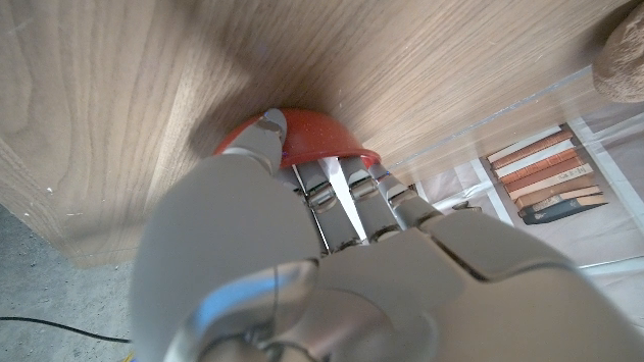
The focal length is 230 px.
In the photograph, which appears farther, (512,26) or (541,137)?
(541,137)

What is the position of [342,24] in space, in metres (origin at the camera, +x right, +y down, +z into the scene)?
(0.011, -0.075, 0.122)

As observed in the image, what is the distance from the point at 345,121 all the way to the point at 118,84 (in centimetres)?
16.1

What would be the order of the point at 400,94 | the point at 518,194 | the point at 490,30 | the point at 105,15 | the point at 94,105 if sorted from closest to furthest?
the point at 105,15 → the point at 94,105 → the point at 490,30 → the point at 400,94 → the point at 518,194

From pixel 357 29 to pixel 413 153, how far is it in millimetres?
287

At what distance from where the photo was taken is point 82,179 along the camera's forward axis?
0.189 meters

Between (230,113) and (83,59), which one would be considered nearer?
(83,59)

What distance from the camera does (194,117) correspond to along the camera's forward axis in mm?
156

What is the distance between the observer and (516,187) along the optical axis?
497 millimetres

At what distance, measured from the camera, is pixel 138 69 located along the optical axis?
11.4 centimetres

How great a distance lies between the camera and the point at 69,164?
0.167 m

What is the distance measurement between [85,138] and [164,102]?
6.2cm

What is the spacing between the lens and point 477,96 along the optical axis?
245 mm

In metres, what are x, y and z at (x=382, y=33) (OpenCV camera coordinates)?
(0.035, -0.079, 0.135)

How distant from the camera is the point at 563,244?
0.447 meters

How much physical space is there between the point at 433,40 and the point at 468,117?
0.603 feet

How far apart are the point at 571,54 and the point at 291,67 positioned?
0.266 meters

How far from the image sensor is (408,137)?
0.992 feet

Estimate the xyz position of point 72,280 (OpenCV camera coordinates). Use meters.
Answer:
(-0.589, 0.218, 0.527)

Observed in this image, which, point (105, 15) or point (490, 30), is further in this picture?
point (490, 30)

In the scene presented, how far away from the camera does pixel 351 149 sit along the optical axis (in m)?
0.144

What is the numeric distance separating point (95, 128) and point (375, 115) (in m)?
0.210

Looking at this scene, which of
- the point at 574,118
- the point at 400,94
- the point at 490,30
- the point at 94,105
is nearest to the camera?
the point at 94,105
